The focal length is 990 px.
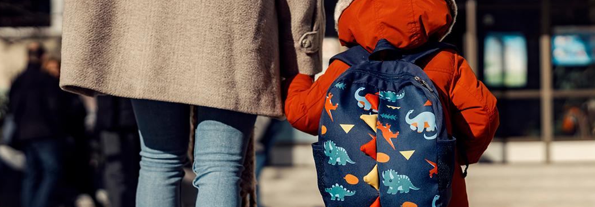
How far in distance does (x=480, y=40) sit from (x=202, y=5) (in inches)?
415

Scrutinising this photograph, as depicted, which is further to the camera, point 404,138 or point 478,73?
point 478,73

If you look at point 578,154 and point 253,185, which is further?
point 578,154

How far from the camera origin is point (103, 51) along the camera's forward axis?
2985 mm

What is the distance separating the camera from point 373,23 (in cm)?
295

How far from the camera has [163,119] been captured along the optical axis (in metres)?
3.02

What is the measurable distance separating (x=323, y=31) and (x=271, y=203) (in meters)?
7.05

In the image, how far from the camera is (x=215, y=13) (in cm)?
296

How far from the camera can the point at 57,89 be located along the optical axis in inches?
346

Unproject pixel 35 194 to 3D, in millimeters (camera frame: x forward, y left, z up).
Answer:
(8523, 2230, -770)

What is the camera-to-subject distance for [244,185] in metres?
3.12

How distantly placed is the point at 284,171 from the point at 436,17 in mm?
8579

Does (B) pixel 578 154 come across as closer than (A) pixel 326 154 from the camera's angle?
No

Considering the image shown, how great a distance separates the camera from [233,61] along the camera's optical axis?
116 inches

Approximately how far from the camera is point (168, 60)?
9.73 feet

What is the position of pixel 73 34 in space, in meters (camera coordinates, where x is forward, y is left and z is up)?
(2.98, 0.67, 0.20)

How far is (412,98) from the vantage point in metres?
2.76

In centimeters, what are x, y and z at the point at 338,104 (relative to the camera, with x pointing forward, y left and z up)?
(278, -12, 0)

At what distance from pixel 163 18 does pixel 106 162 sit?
2.59 meters

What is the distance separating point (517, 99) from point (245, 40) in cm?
1075

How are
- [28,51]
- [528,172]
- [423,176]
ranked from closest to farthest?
[423,176] < [28,51] < [528,172]

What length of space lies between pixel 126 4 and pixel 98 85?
262 mm

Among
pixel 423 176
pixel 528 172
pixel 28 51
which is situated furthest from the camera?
pixel 528 172
